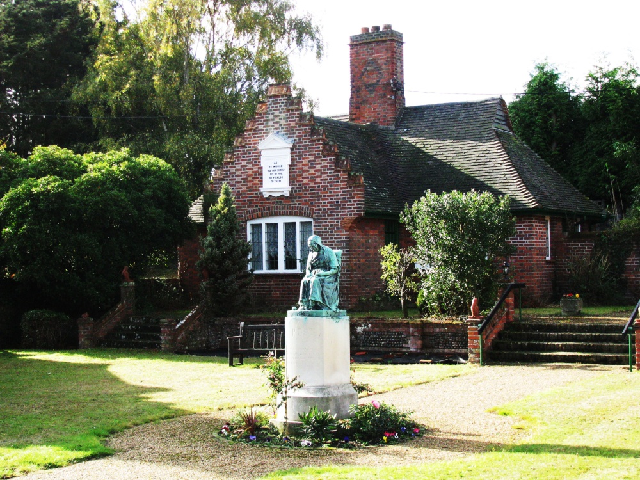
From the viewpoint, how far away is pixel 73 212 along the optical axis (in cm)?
2111

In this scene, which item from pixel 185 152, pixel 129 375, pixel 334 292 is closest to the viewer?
pixel 334 292

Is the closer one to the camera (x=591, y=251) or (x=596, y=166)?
(x=591, y=251)

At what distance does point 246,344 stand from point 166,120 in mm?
18397

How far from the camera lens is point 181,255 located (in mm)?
26422

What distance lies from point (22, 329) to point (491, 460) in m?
16.9

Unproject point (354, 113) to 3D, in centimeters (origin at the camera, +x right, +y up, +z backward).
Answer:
(124, 448, -2791)

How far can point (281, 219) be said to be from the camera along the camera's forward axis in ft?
76.4

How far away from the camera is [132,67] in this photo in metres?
32.3

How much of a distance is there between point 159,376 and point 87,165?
971cm

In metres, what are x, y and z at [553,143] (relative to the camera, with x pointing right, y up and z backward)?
(10.36, 4.31, -34.94)

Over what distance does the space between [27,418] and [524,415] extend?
6801mm

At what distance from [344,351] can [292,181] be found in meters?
13.5

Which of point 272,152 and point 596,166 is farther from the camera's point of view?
point 596,166

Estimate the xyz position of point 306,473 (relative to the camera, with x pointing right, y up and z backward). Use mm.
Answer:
(-136, -2299, -7754)

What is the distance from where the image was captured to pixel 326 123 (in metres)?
25.2

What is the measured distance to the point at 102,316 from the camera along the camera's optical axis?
73.0ft

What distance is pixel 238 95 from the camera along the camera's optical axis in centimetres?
3266

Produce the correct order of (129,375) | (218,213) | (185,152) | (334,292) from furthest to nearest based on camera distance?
(185,152), (218,213), (129,375), (334,292)

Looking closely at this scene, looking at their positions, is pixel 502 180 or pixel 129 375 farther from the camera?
pixel 502 180

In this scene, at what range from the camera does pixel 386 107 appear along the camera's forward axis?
27.6 metres

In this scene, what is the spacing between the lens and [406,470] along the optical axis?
25.4ft

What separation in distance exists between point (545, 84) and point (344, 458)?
98.4 ft
